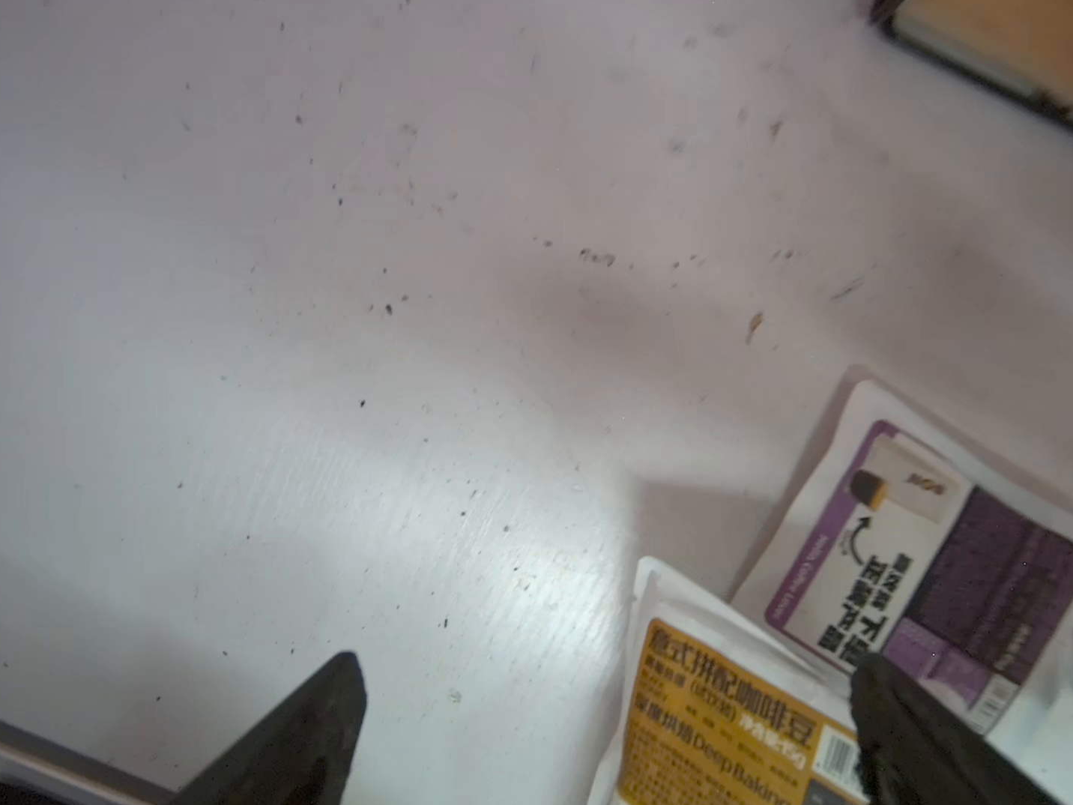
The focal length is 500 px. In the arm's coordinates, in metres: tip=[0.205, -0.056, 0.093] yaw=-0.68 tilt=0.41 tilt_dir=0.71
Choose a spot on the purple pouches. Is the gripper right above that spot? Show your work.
Purple pouches: at (925, 572)
Going straight down, the gripper lands at: (584, 532)
Error right in the picture: about 0.120 m
Error up in the picture: about -0.012 m
Picture right, in the arm's axes = (cos(yaw), sin(yaw)) = (cos(-0.68), sin(-0.68)) = (0.778, -0.629)
Picture up, in the arm's axes = (-sin(yaw), cos(yaw)) = (0.629, 0.778)
Move = error right * picture right + error up * picture up = 0.120 * (0.778, -0.629) + (-0.012) * (0.629, 0.778) = (0.086, -0.085) m
Target = tip + move = (0.205, -0.056) + (0.086, -0.085) = (0.291, -0.141) m
Distance to move = sqrt(0.086^2 + (-0.085)^2) = 0.121 m
Lined up (within 0.02 m)? 0.121 >= 0.02, so no
